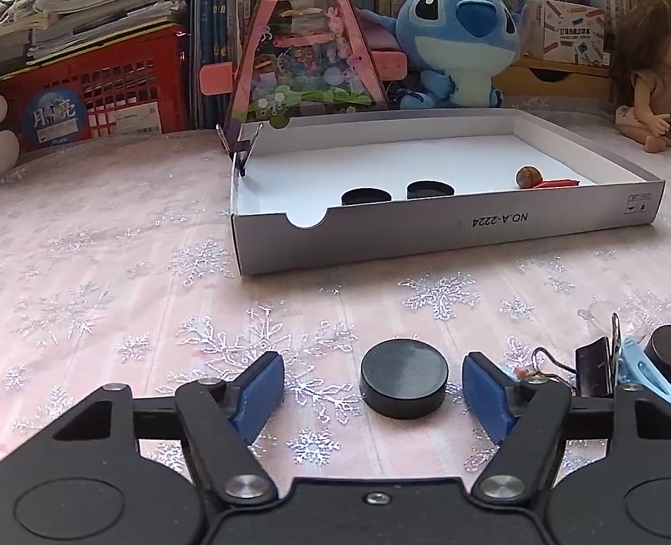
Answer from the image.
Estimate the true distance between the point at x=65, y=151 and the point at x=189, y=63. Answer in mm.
196 millimetres.

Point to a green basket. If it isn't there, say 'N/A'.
N/A

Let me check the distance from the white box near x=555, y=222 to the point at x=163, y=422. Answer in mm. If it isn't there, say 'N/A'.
248 millimetres.

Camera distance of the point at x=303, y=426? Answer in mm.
153 millimetres.

